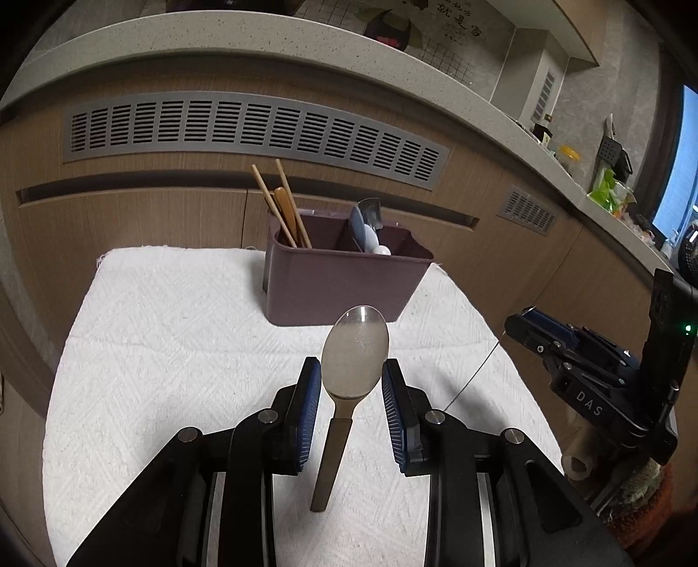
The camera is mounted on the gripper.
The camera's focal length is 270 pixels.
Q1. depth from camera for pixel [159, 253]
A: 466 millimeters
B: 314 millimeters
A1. B

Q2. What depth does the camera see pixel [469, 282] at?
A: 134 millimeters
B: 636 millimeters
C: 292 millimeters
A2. B

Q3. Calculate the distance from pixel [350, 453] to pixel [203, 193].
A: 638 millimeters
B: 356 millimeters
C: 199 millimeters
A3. B

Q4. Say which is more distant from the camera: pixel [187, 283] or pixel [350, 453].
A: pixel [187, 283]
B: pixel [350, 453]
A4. A

